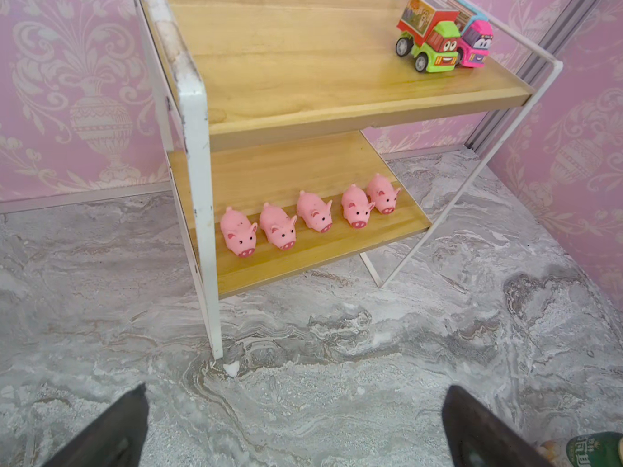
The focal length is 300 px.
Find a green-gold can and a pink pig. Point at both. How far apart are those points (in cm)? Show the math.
Green-gold can: at (613, 464), depth ≈ 32.0 cm
Pink pig: at (237, 227), depth ≈ 30.4 cm
Difference in the image plane ≈ 45.8 cm
Depth difference = 32.0 − 30.4 = 1.6 cm
Straight-line distance = √(difference in the image plane² + depth difference²) = √(45.8² + 1.6²) = 45.8 cm
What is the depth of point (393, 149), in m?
0.77
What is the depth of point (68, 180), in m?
0.52
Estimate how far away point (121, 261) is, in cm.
46.3
